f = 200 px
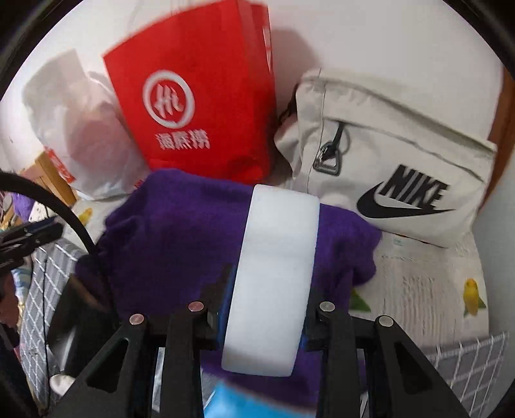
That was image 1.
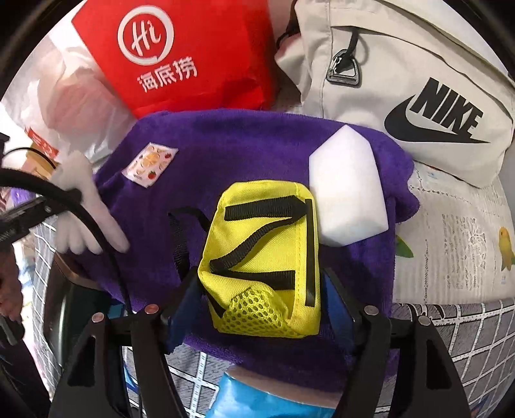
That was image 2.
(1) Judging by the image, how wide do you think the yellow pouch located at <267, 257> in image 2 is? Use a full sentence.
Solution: In reality, the yellow pouch located at <267, 257> in image 2 is 6.9 cm wide.
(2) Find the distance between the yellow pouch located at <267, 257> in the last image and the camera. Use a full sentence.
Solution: The picture puts the yellow pouch located at <267, 257> in the last image at a depth of 11.4 cm.
